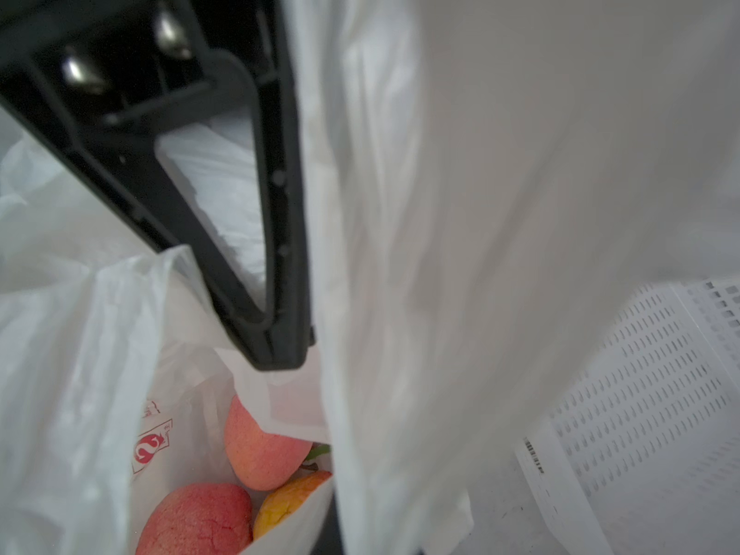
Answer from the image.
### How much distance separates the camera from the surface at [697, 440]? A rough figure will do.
Approx. 317 millimetres.

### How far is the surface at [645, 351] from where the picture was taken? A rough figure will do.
Approx. 348 millimetres.

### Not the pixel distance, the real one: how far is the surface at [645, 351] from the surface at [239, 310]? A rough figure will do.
Approx. 438 millimetres.

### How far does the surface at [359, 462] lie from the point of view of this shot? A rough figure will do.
Approx. 81 millimetres.

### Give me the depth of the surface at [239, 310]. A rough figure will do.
Approx. 77 millimetres.

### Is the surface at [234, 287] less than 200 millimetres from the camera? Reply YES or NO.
YES.

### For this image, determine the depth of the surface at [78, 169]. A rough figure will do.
Approx. 61 millimetres.

